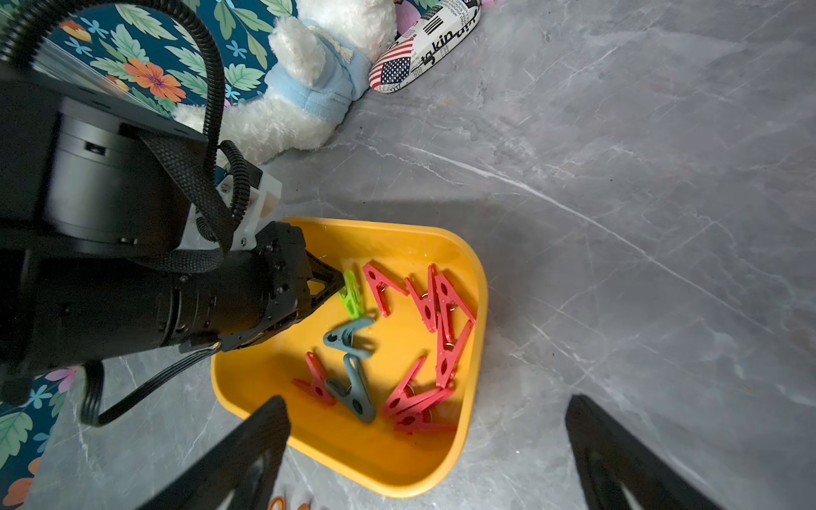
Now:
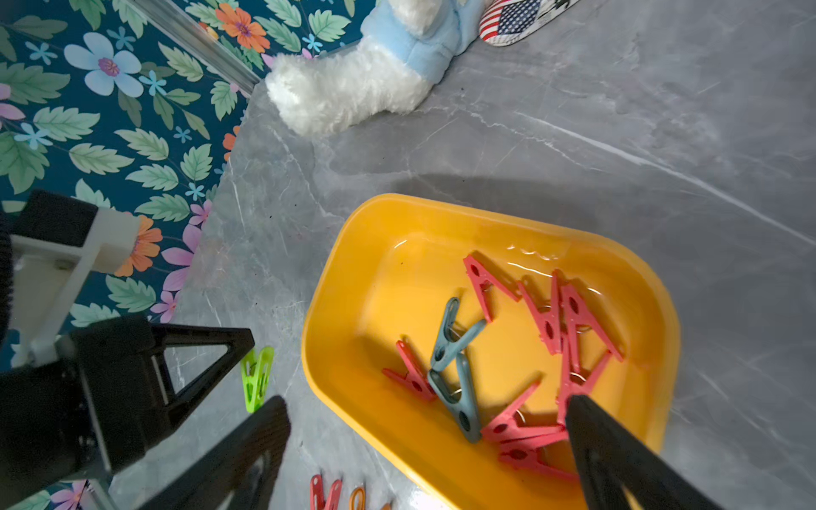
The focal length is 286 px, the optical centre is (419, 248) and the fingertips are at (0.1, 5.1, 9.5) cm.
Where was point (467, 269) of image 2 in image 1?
[366, 275]
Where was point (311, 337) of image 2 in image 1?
[224, 361]
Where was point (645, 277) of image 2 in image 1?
[469, 256]
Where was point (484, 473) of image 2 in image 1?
[384, 445]
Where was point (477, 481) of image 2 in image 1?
[379, 453]
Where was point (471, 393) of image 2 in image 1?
[361, 382]
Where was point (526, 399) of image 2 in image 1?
[415, 374]
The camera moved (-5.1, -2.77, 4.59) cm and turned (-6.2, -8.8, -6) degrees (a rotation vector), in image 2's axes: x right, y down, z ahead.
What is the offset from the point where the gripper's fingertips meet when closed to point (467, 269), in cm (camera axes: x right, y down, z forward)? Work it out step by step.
Match in image 1: (366, 275)
Lens distortion: small
With the camera's turn undone = (366, 275) rotated by (6.2, 8.8, 6) degrees = (410, 240)
Disparity in x = 410 - 467 = -57 px
Pixels from centre = 410 - 419 = -9 px
Depth = (focal length * move right - pixels from centre * move ahead) / disparity = (286 * (-5.1) - (-9) * 4.59) / (-57) = (-1458.6 - (-41.31)) / (-57) = -1417.29 / (-57) = 24.9 cm
Right of the camera ~ 4.1 cm
Down from the camera ~ 1.7 cm
Offset = (right, down, depth) - fingertips = (4.1, 1.7, 24.9) - (0.1, 5.1, 9.5) = (4.0, -3.4, 15.4) cm
Between the fingers? no
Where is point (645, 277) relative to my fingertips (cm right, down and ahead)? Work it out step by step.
Match in image 1: (469, 256)
Lens distortion: small
With the camera's turn undone = (469, 256) rotated by (6.2, 8.8, 6) degrees = (516, 232)
Disparity in x = 516 - 645 = -129 px
Pixels from centre = 516 - 419 = 97 px
Depth = (focal length * move right - pixels from centre * move ahead) / disparity = (286 * (-5.1) - 97 * 4.59) / (-129) = (-1458.6 - 445.23) / (-129) = -1903.83 / (-129) = 14.8 cm
Right of the camera = (x - centre x) * depth / focal length = (645 - 419) * 14.8 / 286 = 11.7 cm
Down from the camera = (y - centre y) * depth / focal length = (277 - 248) * 14.8 / 286 = 1.5 cm
Offset = (right, down, depth) - fingertips = (11.7, 1.5, 14.8) - (0.1, 5.1, 9.5) = (11.6, -3.6, 5.3) cm
Between the fingers? no
